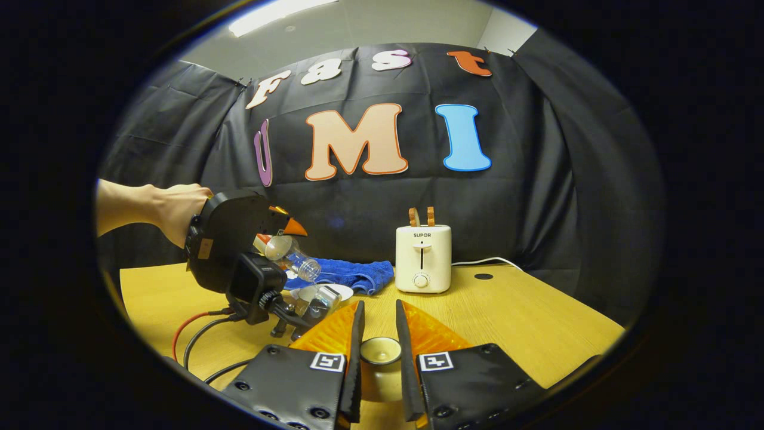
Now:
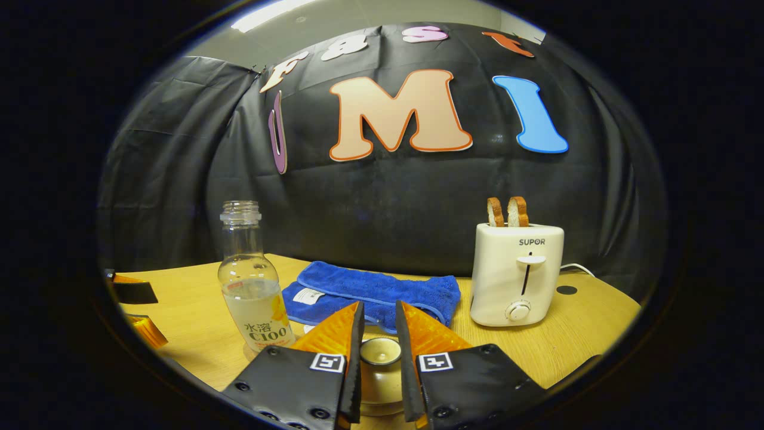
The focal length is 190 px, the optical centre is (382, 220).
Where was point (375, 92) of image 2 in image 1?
[339, 126]
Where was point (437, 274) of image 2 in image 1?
[378, 260]
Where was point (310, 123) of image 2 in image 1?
[290, 146]
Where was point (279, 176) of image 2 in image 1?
[263, 188]
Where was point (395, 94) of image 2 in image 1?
[354, 127]
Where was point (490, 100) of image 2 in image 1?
[428, 129]
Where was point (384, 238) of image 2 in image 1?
[343, 237]
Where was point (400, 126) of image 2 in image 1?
[356, 154]
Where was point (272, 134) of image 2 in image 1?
[258, 151]
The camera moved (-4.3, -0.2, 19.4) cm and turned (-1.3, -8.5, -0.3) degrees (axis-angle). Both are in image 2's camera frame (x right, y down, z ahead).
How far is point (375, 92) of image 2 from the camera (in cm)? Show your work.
Match in image 1: (339, 126)
Lens distortion: too large to triangulate
Estimated depth ~ 43.7 cm
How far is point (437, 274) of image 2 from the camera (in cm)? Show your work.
Match in image 1: (378, 260)
Lens distortion: too large to triangulate
Estimated depth ~ 47.5 cm
